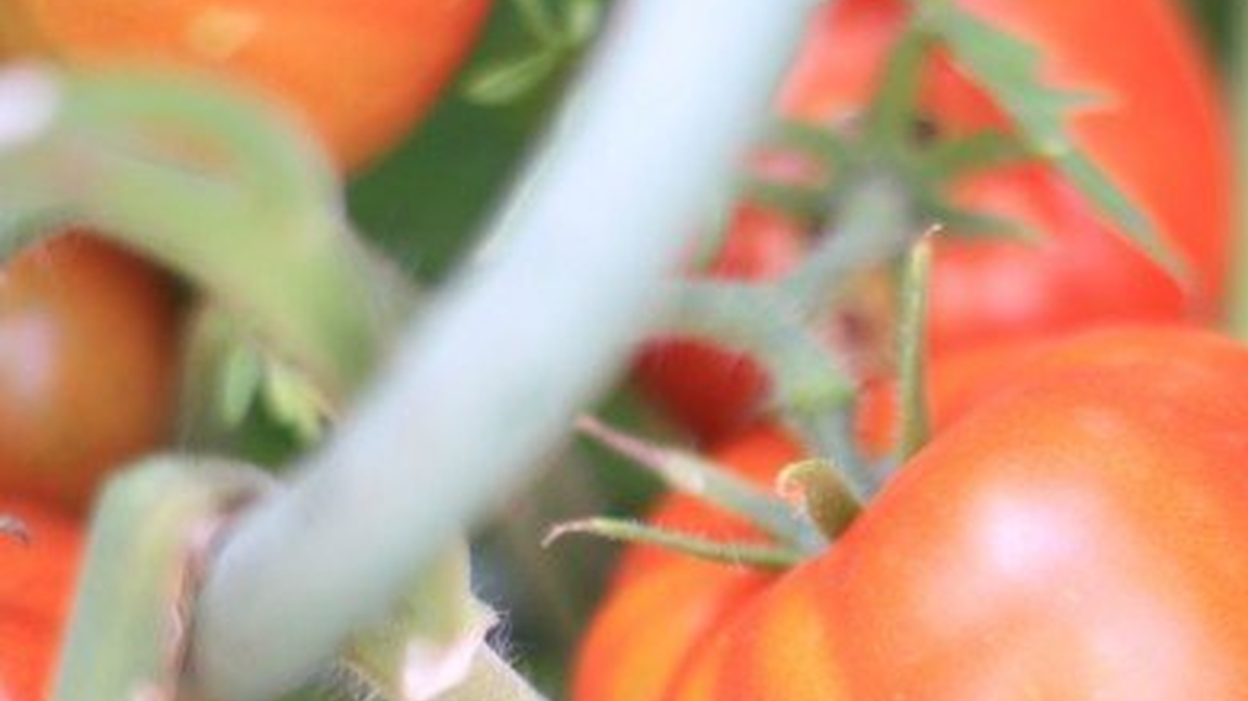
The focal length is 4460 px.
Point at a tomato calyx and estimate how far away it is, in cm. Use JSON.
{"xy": [801, 481], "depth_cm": 36.1}
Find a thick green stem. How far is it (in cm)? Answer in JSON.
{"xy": [468, 692], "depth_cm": 35.0}
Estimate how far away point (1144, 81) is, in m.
0.434
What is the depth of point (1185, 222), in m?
0.438
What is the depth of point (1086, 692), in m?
0.349
